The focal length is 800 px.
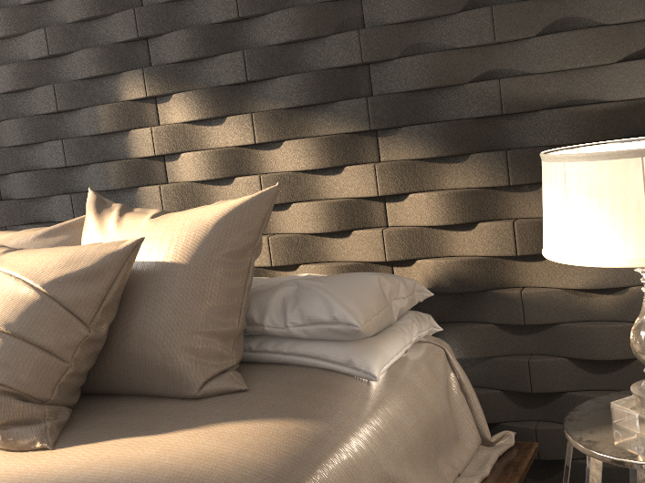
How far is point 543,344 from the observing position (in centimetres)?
229

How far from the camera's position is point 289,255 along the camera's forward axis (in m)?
2.58

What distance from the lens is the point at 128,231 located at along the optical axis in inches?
82.2

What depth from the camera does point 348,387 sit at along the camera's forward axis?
6.35 feet

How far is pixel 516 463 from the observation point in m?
2.17

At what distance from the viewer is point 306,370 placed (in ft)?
6.71

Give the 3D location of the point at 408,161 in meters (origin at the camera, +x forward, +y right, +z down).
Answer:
(2.35, 0.25, -0.24)

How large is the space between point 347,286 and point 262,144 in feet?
2.23

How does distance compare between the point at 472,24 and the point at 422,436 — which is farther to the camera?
the point at 472,24

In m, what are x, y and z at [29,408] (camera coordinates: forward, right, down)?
(1.76, -0.62, 0.36)

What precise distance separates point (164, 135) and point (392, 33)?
88cm

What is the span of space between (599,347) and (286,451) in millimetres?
1001

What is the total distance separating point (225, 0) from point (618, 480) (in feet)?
6.03

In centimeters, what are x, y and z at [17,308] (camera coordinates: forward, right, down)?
(182, -68, 15)

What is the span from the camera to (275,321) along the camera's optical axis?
2.12 metres

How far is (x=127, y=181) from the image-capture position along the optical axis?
9.23ft

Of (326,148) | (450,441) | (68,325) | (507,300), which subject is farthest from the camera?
(326,148)

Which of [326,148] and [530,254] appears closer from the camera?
[530,254]

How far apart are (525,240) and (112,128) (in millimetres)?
1468

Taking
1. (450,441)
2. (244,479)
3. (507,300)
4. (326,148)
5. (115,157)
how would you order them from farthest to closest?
(115,157) → (326,148) → (507,300) → (450,441) → (244,479)

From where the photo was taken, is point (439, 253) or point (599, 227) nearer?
point (599, 227)

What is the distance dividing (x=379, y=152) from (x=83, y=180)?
1.17m

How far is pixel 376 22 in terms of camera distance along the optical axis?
2.34m
